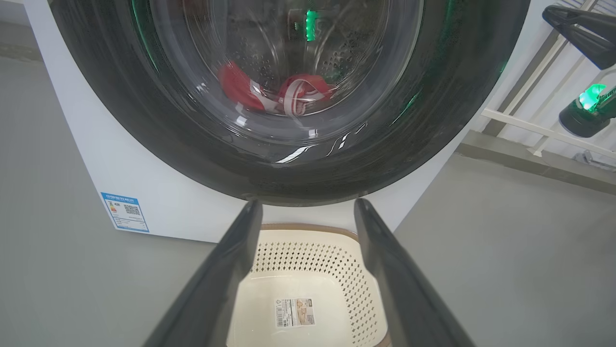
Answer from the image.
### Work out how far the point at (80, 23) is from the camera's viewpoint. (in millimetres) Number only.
223

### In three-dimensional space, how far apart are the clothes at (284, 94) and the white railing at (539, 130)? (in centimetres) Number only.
137.4

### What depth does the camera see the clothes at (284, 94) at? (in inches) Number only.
15.6

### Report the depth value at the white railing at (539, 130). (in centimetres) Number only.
109.8

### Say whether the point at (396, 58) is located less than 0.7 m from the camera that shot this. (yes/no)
yes

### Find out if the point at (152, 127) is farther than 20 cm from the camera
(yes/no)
yes

